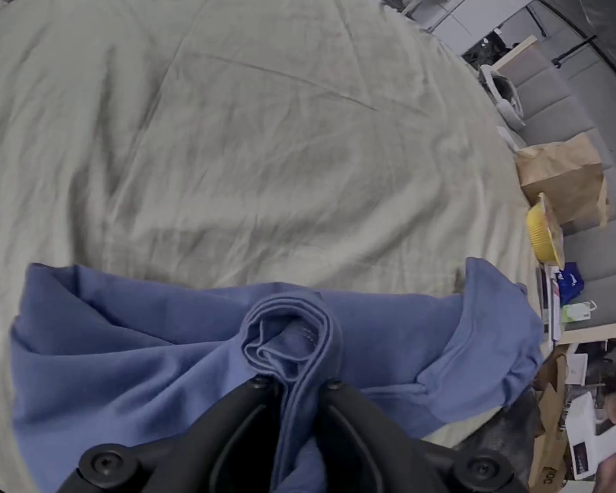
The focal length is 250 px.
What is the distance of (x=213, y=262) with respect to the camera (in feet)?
0.42

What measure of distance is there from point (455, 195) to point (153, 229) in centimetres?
30.4

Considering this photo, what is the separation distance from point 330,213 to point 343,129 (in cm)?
8.9

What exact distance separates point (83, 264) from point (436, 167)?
334 mm

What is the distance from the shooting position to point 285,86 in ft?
0.63

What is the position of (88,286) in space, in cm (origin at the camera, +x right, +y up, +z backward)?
(-10.7, -1.8, -8.9)

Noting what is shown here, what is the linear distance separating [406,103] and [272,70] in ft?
0.61

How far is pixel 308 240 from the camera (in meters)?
0.16

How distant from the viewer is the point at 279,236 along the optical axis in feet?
0.49

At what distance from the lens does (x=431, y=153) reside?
26.7 centimetres

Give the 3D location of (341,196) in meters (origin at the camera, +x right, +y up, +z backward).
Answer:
(0.024, 0.037, -0.179)

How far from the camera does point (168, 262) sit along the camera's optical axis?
0.385 ft

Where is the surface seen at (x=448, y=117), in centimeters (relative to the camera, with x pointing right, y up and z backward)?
(23.7, 22.0, -34.4)

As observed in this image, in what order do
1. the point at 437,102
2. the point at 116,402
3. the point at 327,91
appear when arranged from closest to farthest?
the point at 116,402
the point at 327,91
the point at 437,102

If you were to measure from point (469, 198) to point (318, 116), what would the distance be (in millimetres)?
227

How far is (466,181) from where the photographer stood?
295mm

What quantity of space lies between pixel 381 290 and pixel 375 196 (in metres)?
0.07

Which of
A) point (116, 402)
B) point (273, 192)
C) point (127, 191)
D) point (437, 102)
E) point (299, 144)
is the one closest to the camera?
point (116, 402)

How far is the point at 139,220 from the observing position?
11.6cm

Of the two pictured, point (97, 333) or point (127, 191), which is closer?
point (97, 333)

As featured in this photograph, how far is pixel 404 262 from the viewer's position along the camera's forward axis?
192 millimetres

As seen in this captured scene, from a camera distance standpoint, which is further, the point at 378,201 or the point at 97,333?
the point at 378,201

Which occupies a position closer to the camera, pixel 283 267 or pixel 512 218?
pixel 283 267
